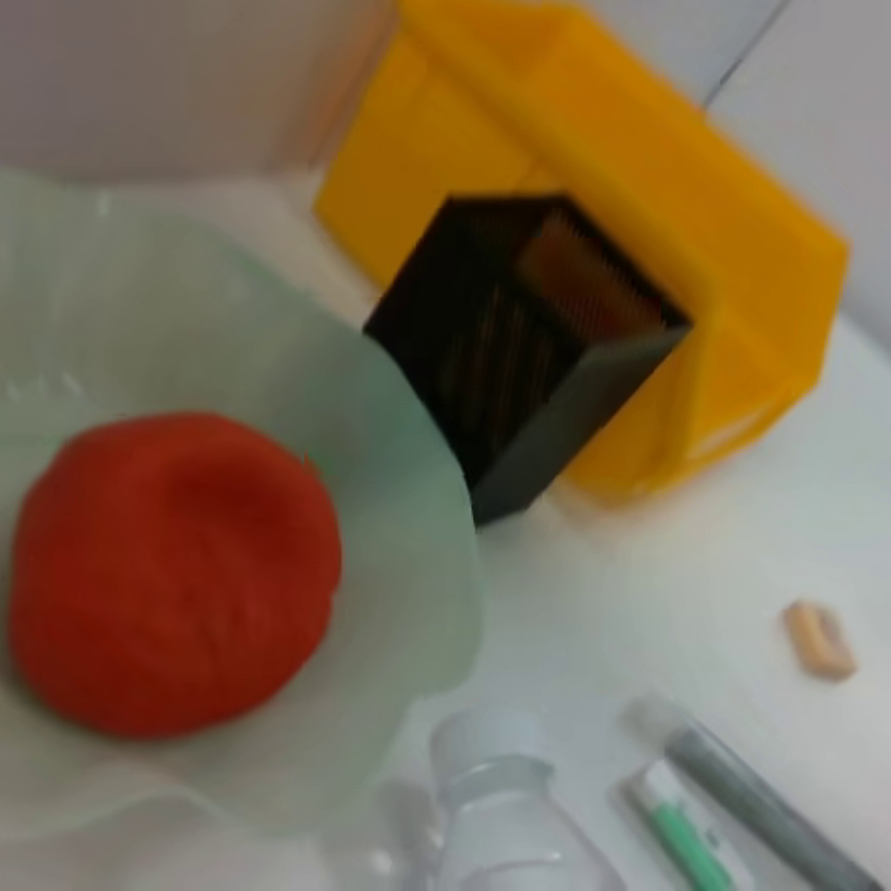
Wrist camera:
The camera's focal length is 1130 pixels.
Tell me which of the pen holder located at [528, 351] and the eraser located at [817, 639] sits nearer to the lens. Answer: The pen holder
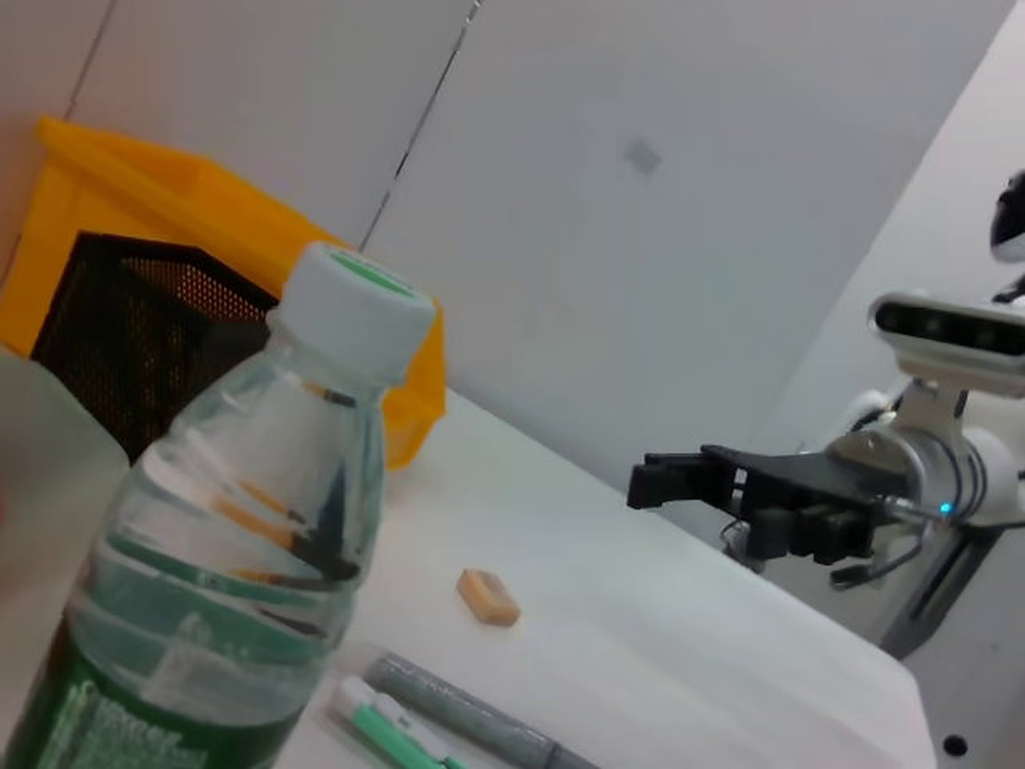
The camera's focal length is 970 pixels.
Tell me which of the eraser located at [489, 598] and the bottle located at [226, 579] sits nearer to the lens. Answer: The bottle
